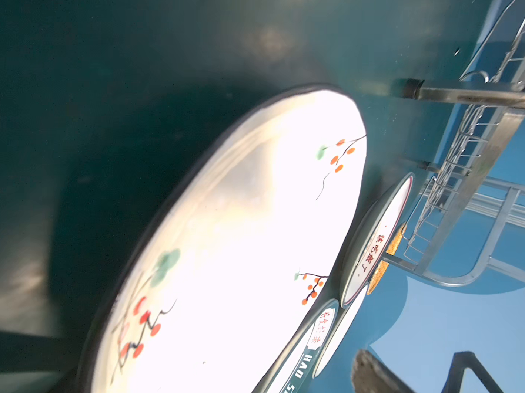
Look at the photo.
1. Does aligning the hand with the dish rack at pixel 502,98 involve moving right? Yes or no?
yes
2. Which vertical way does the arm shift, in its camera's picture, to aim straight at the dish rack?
up
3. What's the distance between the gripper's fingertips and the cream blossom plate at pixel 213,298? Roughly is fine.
~4 centimeters
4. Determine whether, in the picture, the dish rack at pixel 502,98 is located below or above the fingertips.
above
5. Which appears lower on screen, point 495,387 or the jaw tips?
point 495,387
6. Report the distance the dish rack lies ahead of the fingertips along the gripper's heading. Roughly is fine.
~14 centimeters
